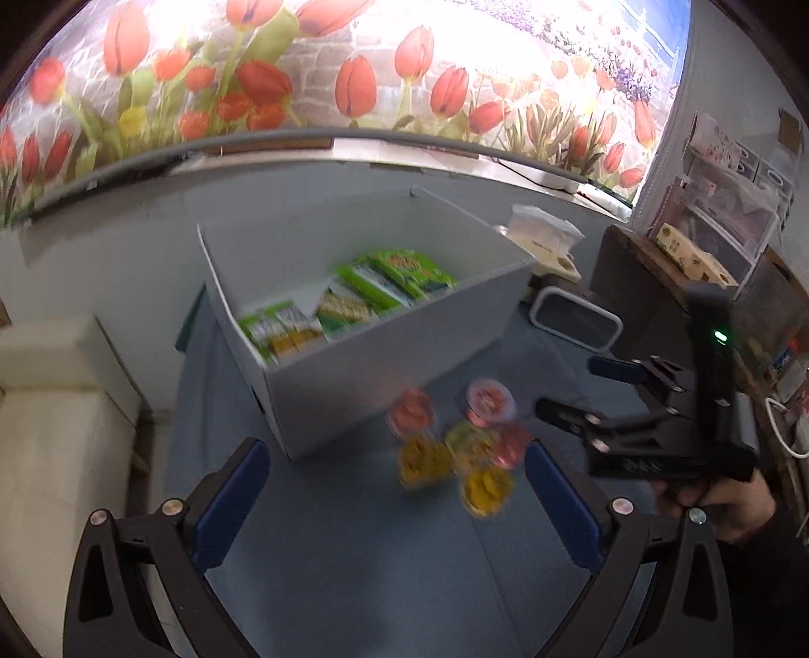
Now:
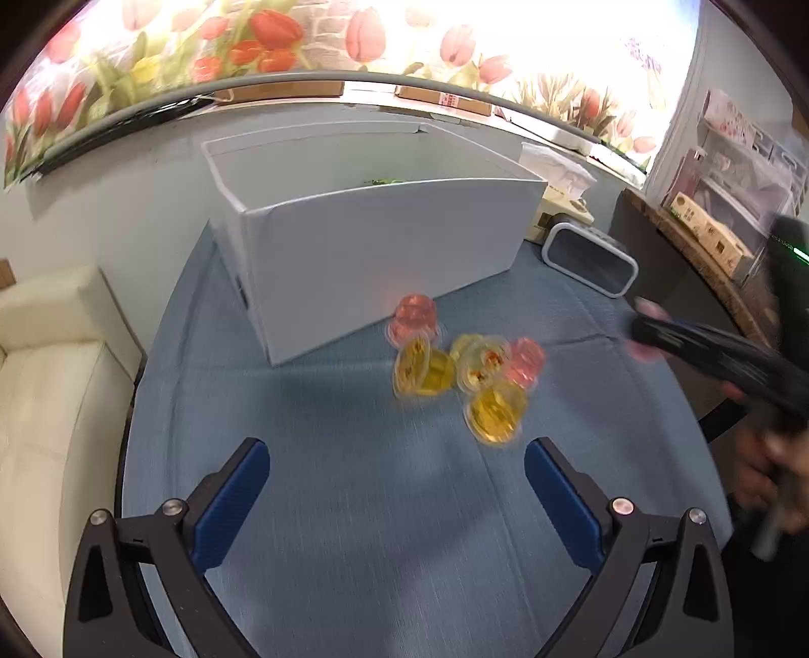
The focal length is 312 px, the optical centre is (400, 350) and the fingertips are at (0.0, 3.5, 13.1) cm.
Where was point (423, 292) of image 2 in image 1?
[420, 381]
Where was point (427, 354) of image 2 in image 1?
[427, 451]
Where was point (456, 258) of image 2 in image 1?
[451, 349]
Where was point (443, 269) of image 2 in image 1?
[438, 360]
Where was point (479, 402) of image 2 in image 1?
[471, 482]
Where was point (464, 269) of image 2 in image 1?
[457, 351]
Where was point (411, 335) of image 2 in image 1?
[412, 432]
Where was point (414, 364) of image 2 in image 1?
[416, 460]
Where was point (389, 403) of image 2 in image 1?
[395, 489]
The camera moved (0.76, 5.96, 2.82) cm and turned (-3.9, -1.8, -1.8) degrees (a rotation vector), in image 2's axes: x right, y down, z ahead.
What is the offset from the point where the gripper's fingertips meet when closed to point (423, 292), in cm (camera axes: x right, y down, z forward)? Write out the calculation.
Match in image 1: (420, 381)
Lens distortion: small
With the camera's turn undone = (420, 381) rotated by (3.9, 1.8, 1.8) degrees = (429, 360)
Disparity in y = 360 - 292 = 68 px
Pixels from centre = 360 - 350 = 10 px
Depth = (focal length × move down - pixels from centre × move ahead) / disparity = (312 × 5.96 - 10 × 2.82) / 68 = (1859.52 - 28.2) / 68 = 1831.32 / 68 = 26.9 cm
Right of the camera ≈ 2.1 cm
Down from the camera ≈ -5.1 cm
From the fingertips = (right, down, depth) - fingertips = (2.1, -5.1, 26.9) - (0.0, 3.5, 13.1) = (2.1, -8.6, 13.8) cm
If I closed now, would that point be between the fingertips? no
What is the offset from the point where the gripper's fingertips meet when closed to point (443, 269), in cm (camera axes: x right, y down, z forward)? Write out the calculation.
Match in image 1: (438, 360)
Lens distortion: small
With the camera's turn undone = (438, 360) rotated by (3.9, 1.8, 1.8) degrees = (448, 340)
Disparity in y = 340 - 269 = 71 px
Pixels from centre = 340 - 350 = -10 px
Depth = (focal length × move down - pixels from centre × move ahead) / disparity = (312 × 5.96 - (-10) × 2.82) / 71 = (1859.52 - (-28.2)) / 71 = 1887.72 / 71 = 26.6 cm
Right of the camera ≈ 3.8 cm
Down from the camera ≈ -7.2 cm
From the fingertips = (right, down, depth) - fingertips = (3.8, -7.2, 26.6) - (0.0, 3.5, 13.1) = (3.8, -10.7, 13.5) cm
If I closed now, would that point be between the fingertips? no
